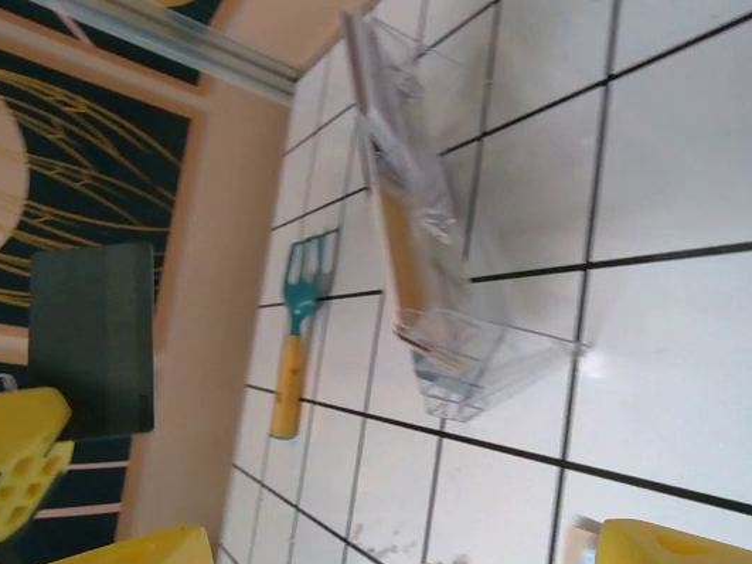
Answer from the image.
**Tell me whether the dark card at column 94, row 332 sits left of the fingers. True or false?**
true

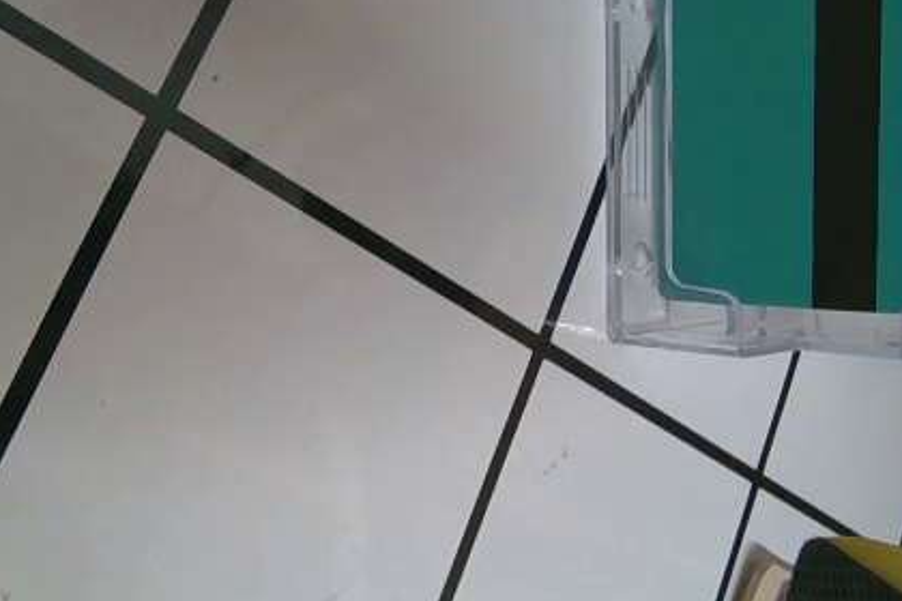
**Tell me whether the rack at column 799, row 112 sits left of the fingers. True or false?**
false

